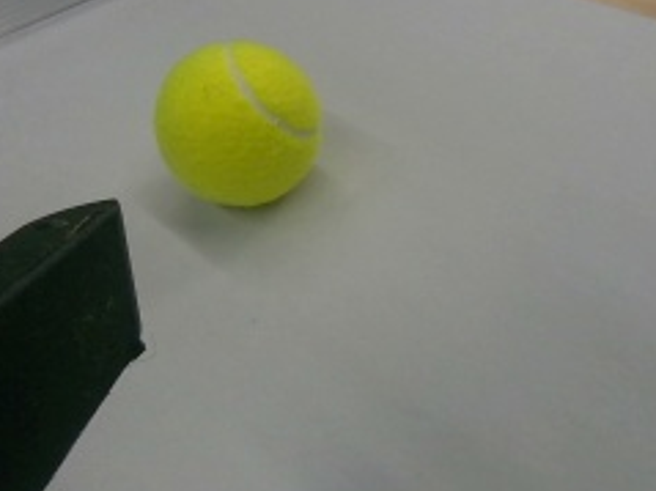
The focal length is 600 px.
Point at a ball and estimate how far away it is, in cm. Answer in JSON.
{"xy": [237, 122], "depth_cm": 21.7}
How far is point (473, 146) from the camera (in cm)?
28.5
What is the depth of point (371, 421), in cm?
19.1
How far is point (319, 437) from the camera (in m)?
0.188
